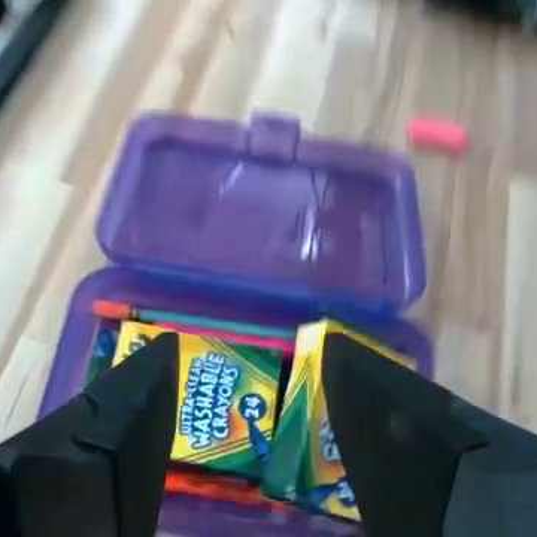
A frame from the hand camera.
The horizontal and vertical correction to target the pink marker at (436, 133) is 0.175 meters right and 0.027 meters up.
The gripper's remaining advance to be level with the yellow-green crayon box at (230, 373) is 0.149 meters.
The gripper-frame vertical offset from the gripper line to the yellow-green crayon box at (230, 373) comes out to 0.097 meters down.
